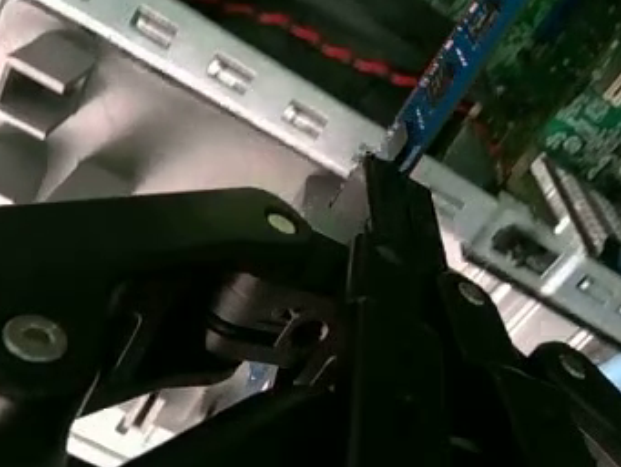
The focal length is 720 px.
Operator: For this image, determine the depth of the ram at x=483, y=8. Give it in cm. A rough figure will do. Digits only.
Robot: 16
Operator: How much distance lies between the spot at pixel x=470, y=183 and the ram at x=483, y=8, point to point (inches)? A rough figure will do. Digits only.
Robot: 2
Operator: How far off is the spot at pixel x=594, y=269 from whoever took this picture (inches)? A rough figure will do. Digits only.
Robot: 8
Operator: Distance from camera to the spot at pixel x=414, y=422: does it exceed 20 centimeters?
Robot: no
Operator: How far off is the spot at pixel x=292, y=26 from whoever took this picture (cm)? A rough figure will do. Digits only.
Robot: 19
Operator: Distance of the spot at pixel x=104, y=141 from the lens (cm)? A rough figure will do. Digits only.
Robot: 38
